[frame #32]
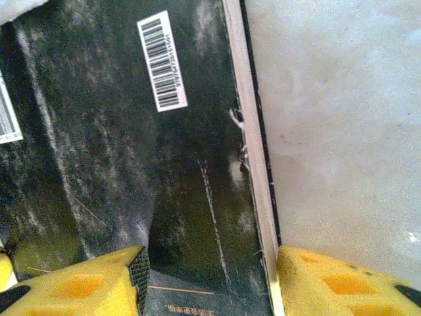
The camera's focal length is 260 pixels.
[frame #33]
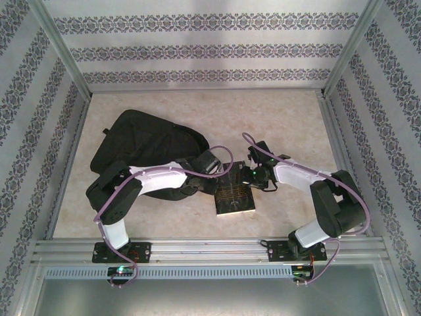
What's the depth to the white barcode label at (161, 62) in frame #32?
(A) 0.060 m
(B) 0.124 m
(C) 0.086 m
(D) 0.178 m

(C)

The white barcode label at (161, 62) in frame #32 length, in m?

0.031 m

